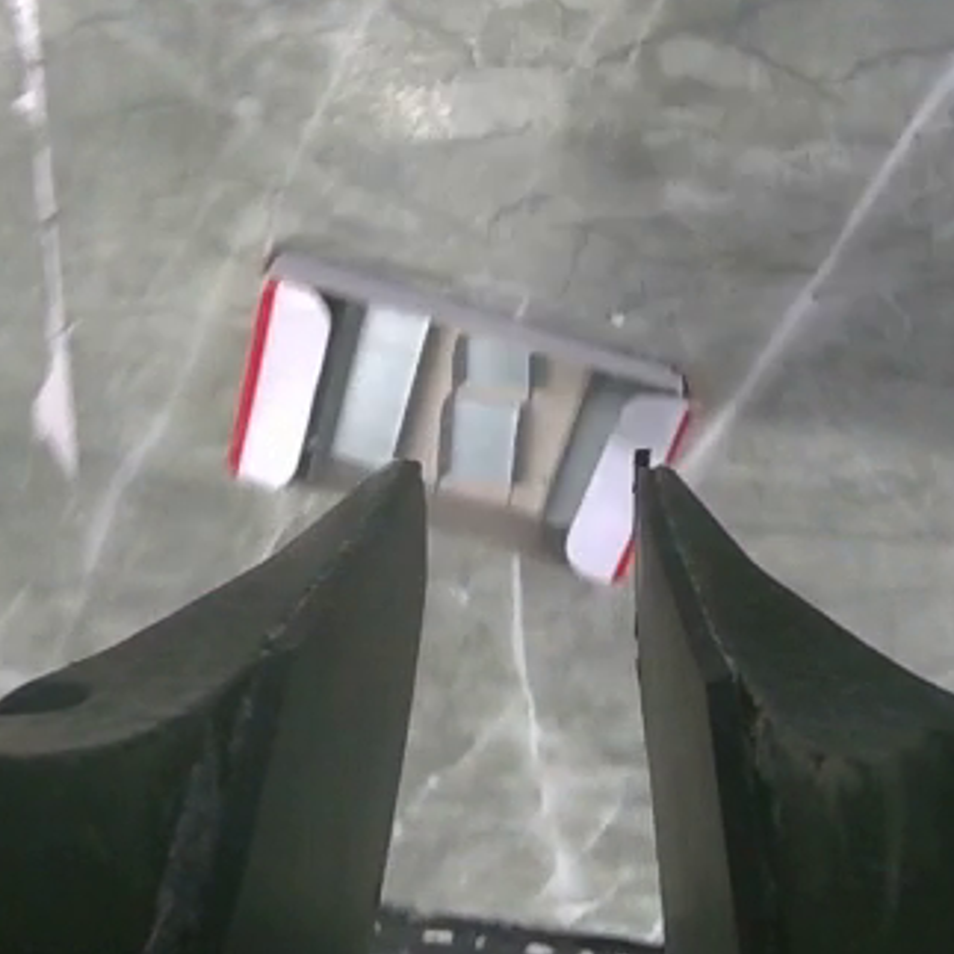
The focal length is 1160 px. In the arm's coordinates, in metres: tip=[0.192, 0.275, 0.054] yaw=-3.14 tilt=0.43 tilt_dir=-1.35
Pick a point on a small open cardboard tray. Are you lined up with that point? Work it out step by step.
Small open cardboard tray: pixel (285, 382)
Going straight down, the gripper lands at: (563, 345)
Gap right in the image ≈ -0.043 m
Gap up in the image ≈ -0.004 m
Image right, in the arm's axes = (cos(yaw), sin(yaw)) = (cos(-3.14), sin(-3.14)) = (-1.000, -0.002)
Image up, in the arm's axes = (-sin(yaw), cos(yaw)) = (0.002, -1.000)
Move = gap right · image right + gap up · image up = -0.043 · (-1.000, -0.002) + (-0.004) · (0.002, -1.000) = (0.043, 0.004) m
New position = tip + move = (0.192, 0.275) + (0.043, 0.004) = (0.235, 0.279) m
Length of the move = √(0.043² + 0.004²) = 0.043 m
Lined up (within 0.02 m)? 0.043 ≥ 0.02, so no
